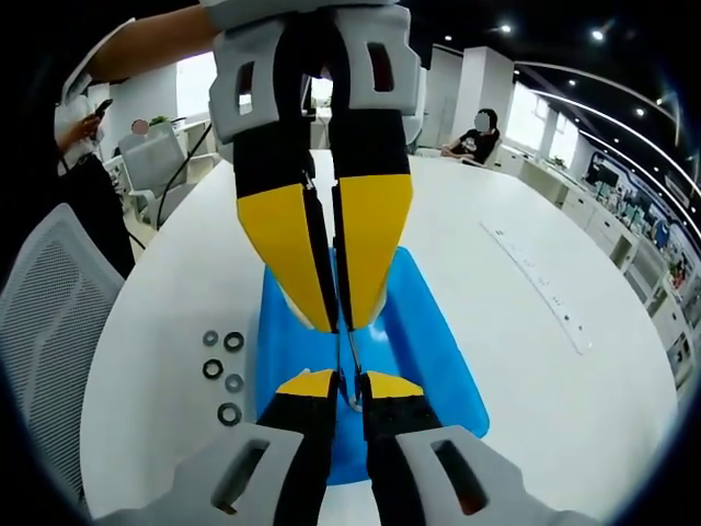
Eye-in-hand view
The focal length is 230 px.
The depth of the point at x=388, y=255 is 7 cm.
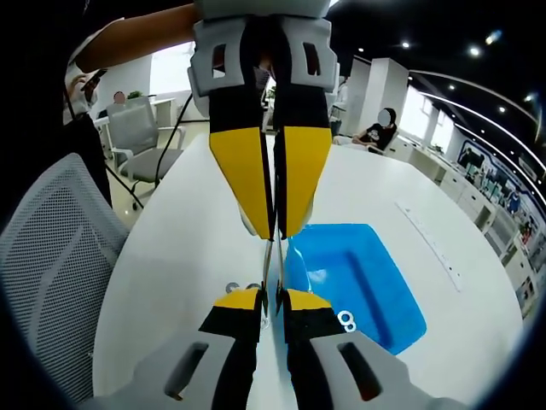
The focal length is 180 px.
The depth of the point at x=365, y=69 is 314 cm.
